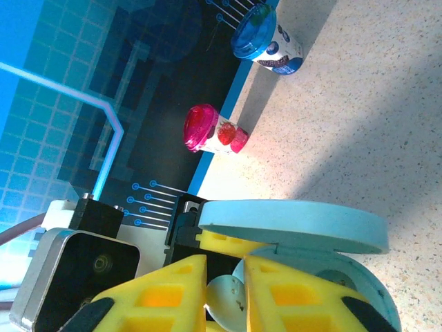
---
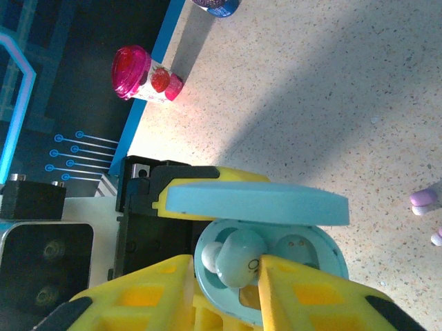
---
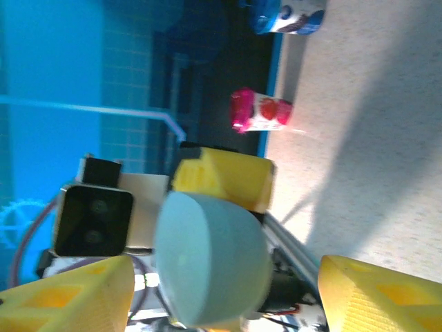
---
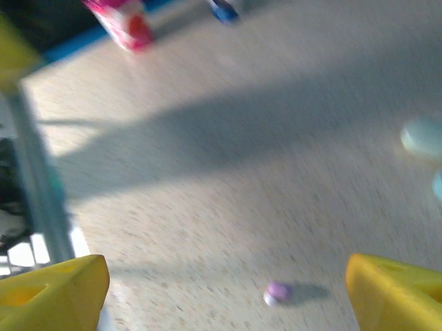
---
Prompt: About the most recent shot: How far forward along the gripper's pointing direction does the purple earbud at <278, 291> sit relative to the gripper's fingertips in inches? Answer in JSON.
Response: {"value_in": 4.4}

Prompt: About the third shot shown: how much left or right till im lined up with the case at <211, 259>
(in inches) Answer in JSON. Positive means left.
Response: {"left_in": 0.2}

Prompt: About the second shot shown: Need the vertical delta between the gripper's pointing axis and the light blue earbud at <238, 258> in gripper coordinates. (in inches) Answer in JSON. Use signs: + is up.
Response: {"up_in": 0.2}

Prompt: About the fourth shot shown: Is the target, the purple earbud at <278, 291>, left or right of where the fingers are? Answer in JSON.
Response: {"value": "right"}

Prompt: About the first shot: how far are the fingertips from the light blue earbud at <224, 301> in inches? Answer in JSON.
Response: {"value_in": 0.4}

